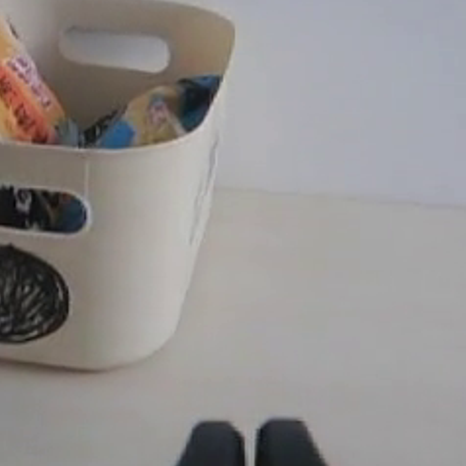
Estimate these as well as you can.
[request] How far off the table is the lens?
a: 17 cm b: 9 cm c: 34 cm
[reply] c
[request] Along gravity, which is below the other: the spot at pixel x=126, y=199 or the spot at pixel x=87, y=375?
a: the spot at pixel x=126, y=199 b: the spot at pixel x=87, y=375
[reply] b
